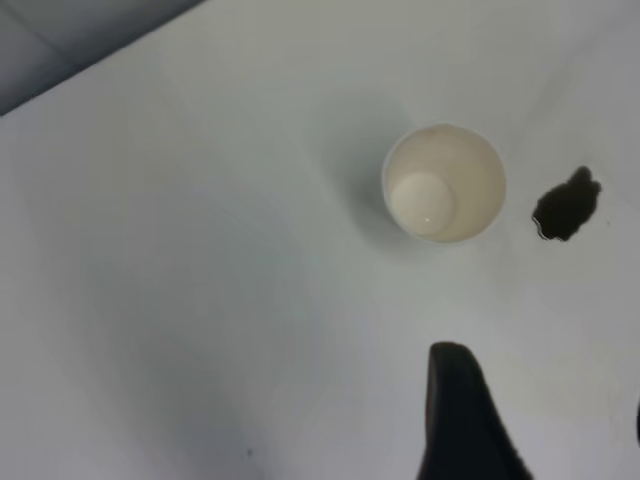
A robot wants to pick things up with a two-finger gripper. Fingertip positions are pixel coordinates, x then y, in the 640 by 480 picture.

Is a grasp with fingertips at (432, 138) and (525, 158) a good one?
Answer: No

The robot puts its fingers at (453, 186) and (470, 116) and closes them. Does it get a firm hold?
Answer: Yes

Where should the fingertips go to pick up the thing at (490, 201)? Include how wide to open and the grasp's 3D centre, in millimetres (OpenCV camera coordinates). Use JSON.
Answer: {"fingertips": [[422, 172], [487, 243]], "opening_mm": 81, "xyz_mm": [108, -34, 519]}

